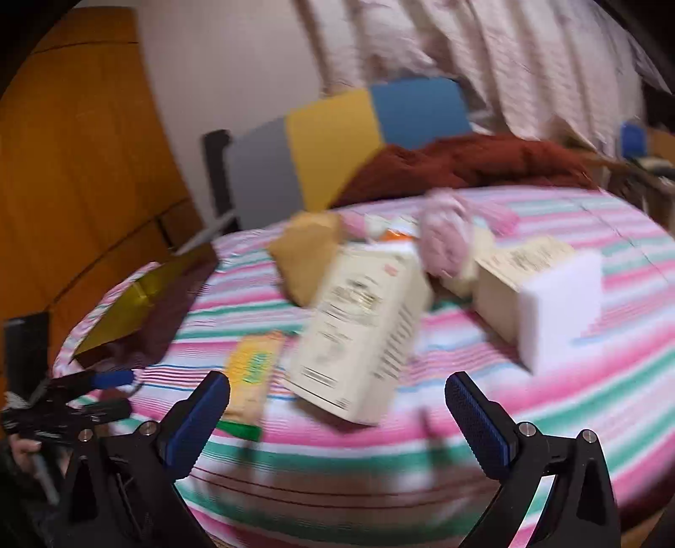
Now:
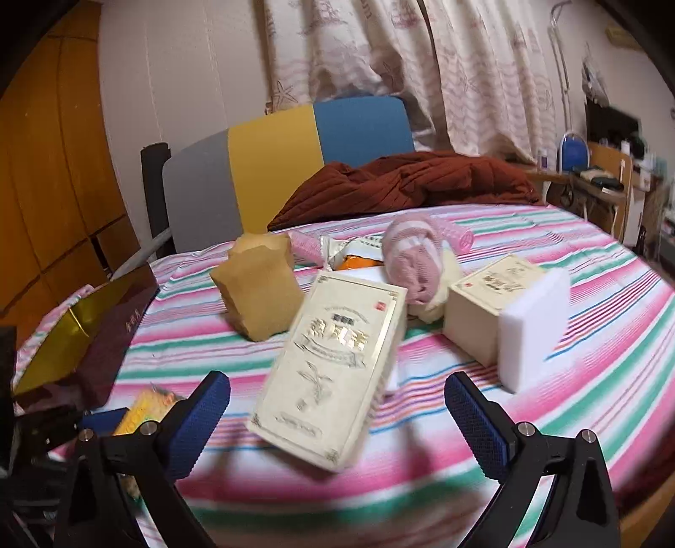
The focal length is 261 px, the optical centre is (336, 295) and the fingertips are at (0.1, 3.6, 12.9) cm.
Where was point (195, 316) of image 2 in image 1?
[253, 286]
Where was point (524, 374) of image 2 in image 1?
[543, 354]
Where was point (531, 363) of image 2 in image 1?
[552, 344]
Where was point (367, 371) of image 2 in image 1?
[377, 329]
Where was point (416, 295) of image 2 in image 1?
[445, 269]
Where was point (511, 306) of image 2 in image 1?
[531, 283]
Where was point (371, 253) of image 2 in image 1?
[413, 227]
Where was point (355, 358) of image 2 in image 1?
[369, 318]
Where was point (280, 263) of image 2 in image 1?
[330, 238]
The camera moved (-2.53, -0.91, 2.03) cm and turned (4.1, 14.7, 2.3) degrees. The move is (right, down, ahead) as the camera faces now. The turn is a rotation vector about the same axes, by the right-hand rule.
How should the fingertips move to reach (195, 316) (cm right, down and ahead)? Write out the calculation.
Same point in image 1: (253, 286)
Lens distortion: too large to triangulate
Depth: about 29.7 cm
Right of the camera: about -18.0 cm
Down from the camera: about 2.6 cm
From the fingertips = (right, down, depth) - fingertips = (-18.0, 2.6, 29.7) - (0.1, 3.6, 12.9) = (-18.1, -1.0, 16.8) cm
Between the fingers? no
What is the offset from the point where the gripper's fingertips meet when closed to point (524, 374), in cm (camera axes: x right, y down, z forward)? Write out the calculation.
Same point in image 1: (543, 354)
Lens distortion: large, but it mostly cancels out here
Corrected for the turn = (543, 354) rotated by (-4.1, -14.7, -2.3) degrees = (455, 358)
Shift in x = 455 - 524 = -69 px
Pixels from centre = 455 - 336 = 119 px
Depth = (focal length * move right - pixels from centre * move ahead) / shift = (261 * (-2.53) - 119 * 2.03) / (-69) = (-660.33 - 241.57) / (-69) = -901.9 / (-69) = 13.1 cm
Right of the camera: about 12.2 cm
Down from the camera: about 5.1 cm
From the fingertips = (right, down, depth) - fingertips = (12.2, 5.1, 13.1) - (0.1, 3.6, 12.9) = (12.1, 1.5, 0.2) cm
Between the fingers? no
